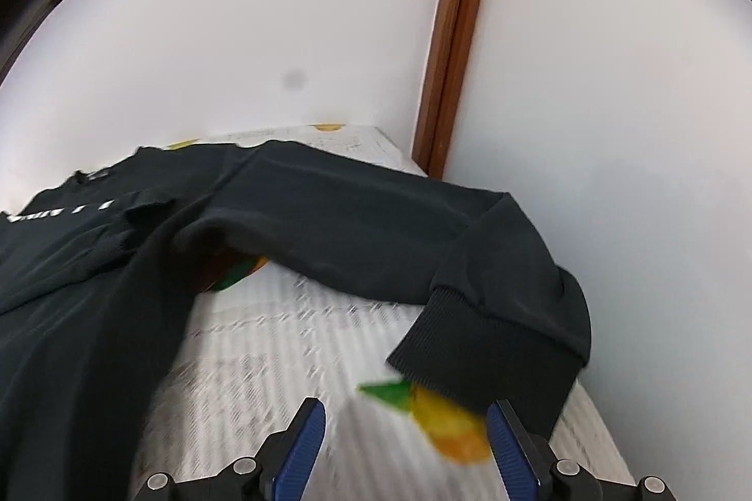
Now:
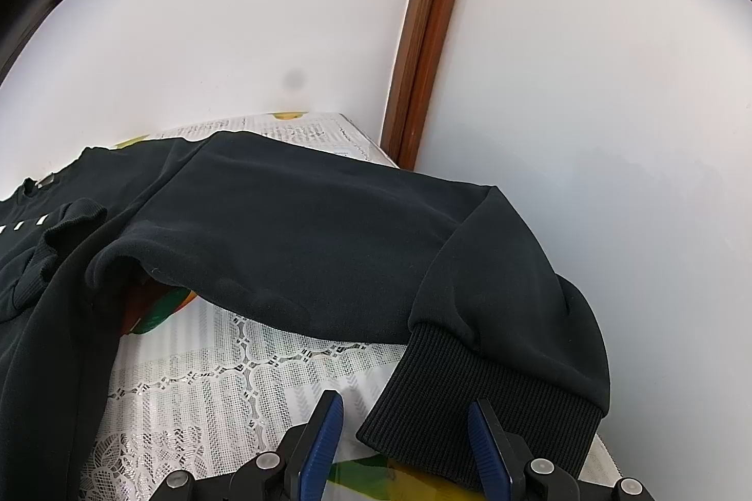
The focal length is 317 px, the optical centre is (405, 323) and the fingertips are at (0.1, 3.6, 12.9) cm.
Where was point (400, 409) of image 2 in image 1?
[421, 348]
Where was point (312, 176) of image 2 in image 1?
[354, 180]
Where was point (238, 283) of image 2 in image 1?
[301, 255]
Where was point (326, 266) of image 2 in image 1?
[369, 247]
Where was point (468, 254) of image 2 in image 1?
[480, 240]
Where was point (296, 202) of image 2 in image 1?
[344, 200]
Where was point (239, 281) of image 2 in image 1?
[302, 253]
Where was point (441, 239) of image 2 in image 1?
[459, 230]
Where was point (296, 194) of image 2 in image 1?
[344, 194]
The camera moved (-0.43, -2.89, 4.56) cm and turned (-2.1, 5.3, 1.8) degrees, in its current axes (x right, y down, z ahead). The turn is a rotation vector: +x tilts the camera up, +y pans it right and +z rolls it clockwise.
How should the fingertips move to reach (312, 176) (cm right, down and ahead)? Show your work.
Match in image 1: (354, 180)
Lens distortion: too large to triangulate
Depth by eye ≈ 20.1 cm
Right of the camera ≈ -6.6 cm
Down from the camera ≈ -10.5 cm
From the fingertips = (right, down, depth) - fingertips = (-6.6, -10.5, 20.1) - (0.1, 3.6, 12.9) = (-6.7, -14.1, 7.2) cm
If I closed now, would that point be between the fingertips? no
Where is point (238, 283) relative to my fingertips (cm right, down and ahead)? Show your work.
Match in image 1: (301, 255)
Lens distortion: large, but it mostly cancels out here
Without the rotation = (301, 255) rotated by (2.1, -5.3, -1.8) degrees = (264, 244)
Shift in y = 244 - 283 = -39 px
Pixels from centre = 244 - 323 = -79 px
Depth = (focal length × move down - pixels from centre × move ahead) / shift = (317 × (-2.89) - (-79) × 4.56) / (-39) = (-916.13 - (-360.24)) / (-39) = -555.89 / (-39) = 14.3 cm
Right of the camera ≈ -8.4 cm
Down from the camera ≈ -2.0 cm
From the fingertips = (right, down, depth) - fingertips = (-8.4, -2.0, 14.3) - (0.1, 3.6, 12.9) = (-8.5, -5.6, 1.4) cm
If I closed now, would that point be between the fingertips? no
